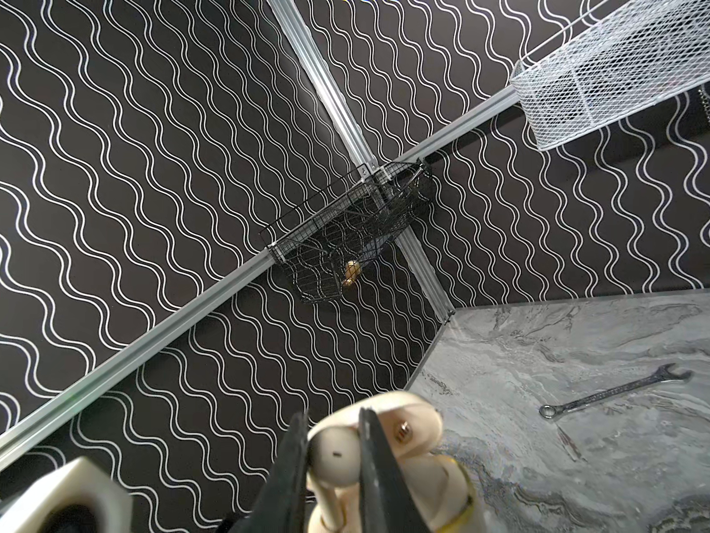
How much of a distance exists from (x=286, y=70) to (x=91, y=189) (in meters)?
0.47

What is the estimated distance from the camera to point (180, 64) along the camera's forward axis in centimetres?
50.7

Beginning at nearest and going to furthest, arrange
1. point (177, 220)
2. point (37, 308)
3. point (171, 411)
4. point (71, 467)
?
point (71, 467) → point (37, 308) → point (171, 411) → point (177, 220)

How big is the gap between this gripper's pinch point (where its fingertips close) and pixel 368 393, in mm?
615

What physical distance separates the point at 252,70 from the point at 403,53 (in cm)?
31.5

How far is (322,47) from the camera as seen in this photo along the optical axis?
0.69 m

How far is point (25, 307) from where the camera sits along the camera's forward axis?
34.1 cm

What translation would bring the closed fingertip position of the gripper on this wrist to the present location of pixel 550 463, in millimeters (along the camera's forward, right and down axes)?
(309, 255, 186)

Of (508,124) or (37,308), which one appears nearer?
(37,308)

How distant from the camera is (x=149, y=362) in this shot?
41.7cm

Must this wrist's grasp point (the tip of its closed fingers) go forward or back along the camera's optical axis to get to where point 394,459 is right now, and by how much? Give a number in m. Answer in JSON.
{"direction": "back", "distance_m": 0.021}

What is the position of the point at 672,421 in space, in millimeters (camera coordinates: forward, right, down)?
(378, 366, 168)

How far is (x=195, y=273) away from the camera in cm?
47.5

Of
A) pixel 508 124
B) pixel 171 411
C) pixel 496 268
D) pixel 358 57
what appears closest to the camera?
pixel 171 411

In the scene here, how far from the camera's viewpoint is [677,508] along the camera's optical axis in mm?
319

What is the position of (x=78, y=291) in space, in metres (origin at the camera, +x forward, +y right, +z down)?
(0.375, -0.374, 0.031)

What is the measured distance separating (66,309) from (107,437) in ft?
0.55

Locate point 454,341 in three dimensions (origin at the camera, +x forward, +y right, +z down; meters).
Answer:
(0.712, 0.225, 0.161)

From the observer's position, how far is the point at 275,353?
0.54 meters

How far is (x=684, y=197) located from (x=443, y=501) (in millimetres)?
637

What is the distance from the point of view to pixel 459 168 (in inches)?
26.10

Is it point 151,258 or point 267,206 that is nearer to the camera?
point 151,258

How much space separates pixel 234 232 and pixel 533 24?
1.915 ft

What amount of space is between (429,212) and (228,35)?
574 mm

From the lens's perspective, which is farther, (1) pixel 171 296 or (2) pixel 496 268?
(2) pixel 496 268

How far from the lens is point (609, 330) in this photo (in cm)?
52.4

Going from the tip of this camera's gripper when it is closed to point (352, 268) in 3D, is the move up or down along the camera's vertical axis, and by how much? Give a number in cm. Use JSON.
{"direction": "up", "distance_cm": 4.5}
